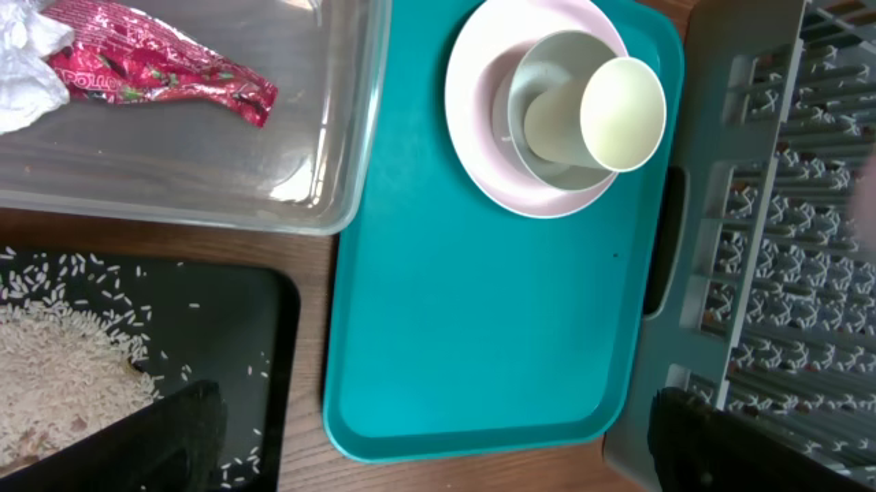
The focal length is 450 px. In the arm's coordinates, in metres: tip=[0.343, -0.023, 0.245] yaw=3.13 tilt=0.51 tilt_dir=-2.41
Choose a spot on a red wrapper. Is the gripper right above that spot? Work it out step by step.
Red wrapper: at (132, 62)
Spot straight below the gripper: (306, 254)
Offset right in the image ~ -0.094 m
Offset up in the image ~ 0.118 m
Image right, in the arm's axes = (cos(yaw), sin(yaw)) = (cos(3.13), sin(3.13)) = (-1.000, 0.012)
Image up, in the arm's axes = (-sin(yaw), cos(yaw)) = (-0.012, -1.000)
Move = offset right * image right + offset up * image up = -0.094 * (-1.000, 0.012) + 0.118 * (-0.012, -1.000) = (0.093, -0.119) m
New position = tip + move = (0.343, -0.023) + (0.093, -0.119) = (0.436, -0.142) m
Length of the move = sqrt(0.093**2 + (-0.119)**2) = 0.151 m
Lined up (within 0.02 m)? 0.151 >= 0.02, so no
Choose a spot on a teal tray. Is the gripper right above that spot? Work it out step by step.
Teal tray: at (487, 309)
Spot straight below the gripper: (306, 254)
Offset right in the image ~ 0.152 m
Offset up in the image ~ -0.055 m
Image right, in the arm's axes = (cos(yaw), sin(yaw)) = (cos(3.13), sin(3.13)) = (-1.000, 0.012)
Image up, in the arm's axes = (-sin(yaw), cos(yaw)) = (-0.012, -1.000)
Move = offset right * image right + offset up * image up = 0.152 * (-1.000, 0.012) + (-0.055) * (-0.012, -1.000) = (-0.151, 0.057) m
New position = tip + move = (0.343, -0.023) + (-0.151, 0.057) = (0.192, 0.034) m
Length of the move = sqrt((-0.151)**2 + 0.057**2) = 0.161 m
Lined up (within 0.02 m)? 0.161 >= 0.02, so no
